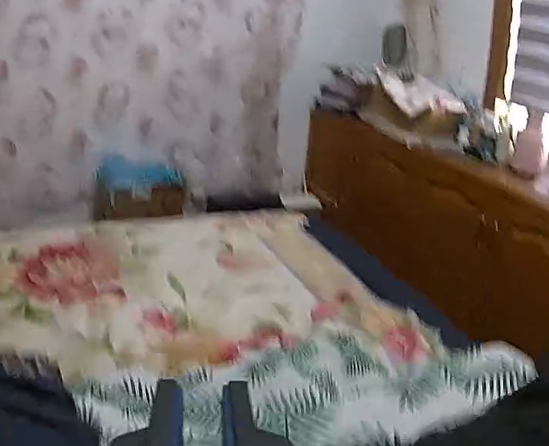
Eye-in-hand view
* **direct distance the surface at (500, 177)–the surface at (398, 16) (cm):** 117
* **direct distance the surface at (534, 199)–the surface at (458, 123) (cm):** 61
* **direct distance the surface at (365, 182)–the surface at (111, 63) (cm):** 119
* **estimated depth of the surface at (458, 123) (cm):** 183
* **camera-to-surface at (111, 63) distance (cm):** 178
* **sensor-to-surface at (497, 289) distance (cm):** 144
